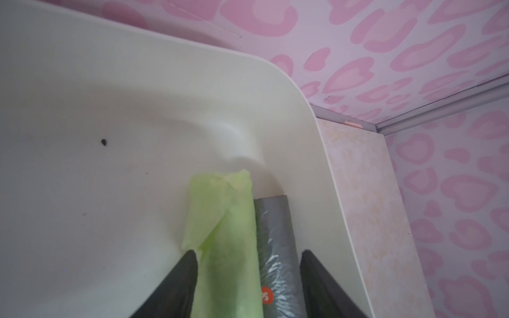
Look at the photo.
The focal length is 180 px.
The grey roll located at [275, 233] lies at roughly 13.7 cm from the camera.
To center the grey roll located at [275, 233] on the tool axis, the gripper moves 2.1 cm to the right and 2.2 cm down.
